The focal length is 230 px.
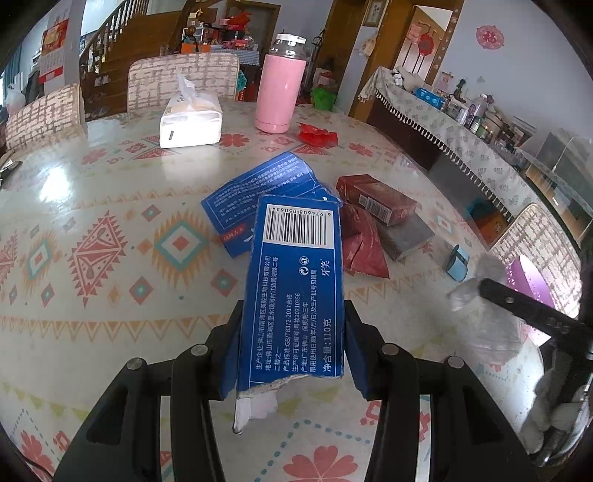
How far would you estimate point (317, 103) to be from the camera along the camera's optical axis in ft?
8.338

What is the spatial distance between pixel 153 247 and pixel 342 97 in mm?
3101

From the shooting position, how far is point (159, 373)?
0.207ft

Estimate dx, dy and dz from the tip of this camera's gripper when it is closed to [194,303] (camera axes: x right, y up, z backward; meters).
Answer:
(-0.076, -0.008, -0.026)

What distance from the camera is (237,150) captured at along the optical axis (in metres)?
0.310

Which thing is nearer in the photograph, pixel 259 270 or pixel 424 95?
pixel 259 270

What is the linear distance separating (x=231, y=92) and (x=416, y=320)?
0.850 metres

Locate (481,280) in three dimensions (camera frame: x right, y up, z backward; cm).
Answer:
(17.7, -3.2, -16.1)

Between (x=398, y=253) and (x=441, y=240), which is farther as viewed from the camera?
(x=441, y=240)

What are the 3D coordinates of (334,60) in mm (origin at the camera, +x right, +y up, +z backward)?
(612, 2919, -2642)

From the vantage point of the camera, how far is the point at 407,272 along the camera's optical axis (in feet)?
0.743

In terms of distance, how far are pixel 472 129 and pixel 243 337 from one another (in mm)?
1382

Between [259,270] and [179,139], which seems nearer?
[259,270]

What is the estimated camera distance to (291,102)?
33.3 cm

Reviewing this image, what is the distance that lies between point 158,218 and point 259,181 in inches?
4.38

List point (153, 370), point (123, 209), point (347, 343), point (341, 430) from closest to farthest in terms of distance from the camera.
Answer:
1. point (153, 370)
2. point (347, 343)
3. point (341, 430)
4. point (123, 209)

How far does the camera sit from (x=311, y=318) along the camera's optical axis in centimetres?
9.6

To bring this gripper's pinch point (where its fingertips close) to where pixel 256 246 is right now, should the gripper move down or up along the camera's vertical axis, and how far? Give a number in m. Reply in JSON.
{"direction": "up", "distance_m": 0.035}

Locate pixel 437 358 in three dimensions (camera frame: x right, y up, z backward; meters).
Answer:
(0.133, -0.105, -0.165)

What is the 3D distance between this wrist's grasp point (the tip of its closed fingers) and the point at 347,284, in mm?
85

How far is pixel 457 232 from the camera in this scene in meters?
0.316

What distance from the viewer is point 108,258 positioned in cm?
15.6

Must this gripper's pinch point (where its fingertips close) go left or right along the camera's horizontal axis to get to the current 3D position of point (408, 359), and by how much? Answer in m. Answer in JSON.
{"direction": "right", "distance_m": 0.040}

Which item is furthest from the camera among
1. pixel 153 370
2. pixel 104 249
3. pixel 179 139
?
pixel 179 139

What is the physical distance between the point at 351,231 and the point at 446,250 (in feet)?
0.602

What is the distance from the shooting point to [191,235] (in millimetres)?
196

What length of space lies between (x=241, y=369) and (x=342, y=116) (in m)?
0.655
